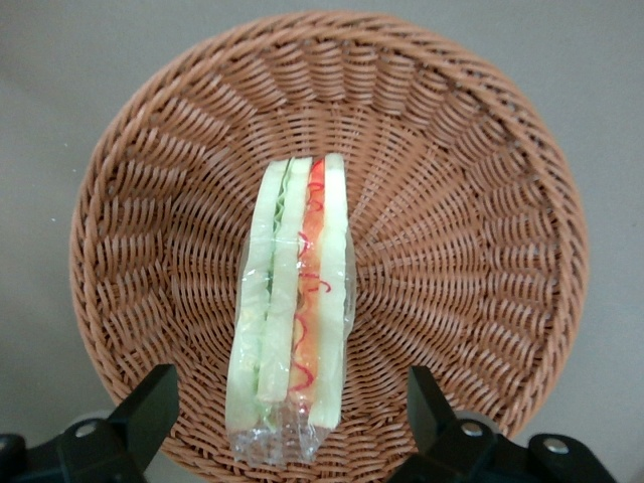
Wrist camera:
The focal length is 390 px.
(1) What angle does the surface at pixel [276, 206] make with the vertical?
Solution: 44 deg.
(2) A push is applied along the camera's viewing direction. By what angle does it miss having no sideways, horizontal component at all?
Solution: 10 deg.
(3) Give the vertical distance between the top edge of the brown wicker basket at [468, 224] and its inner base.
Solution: 1.8in.
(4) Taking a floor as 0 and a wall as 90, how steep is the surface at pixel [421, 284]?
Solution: 7 deg.
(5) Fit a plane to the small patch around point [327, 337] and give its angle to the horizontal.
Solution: 43 deg.
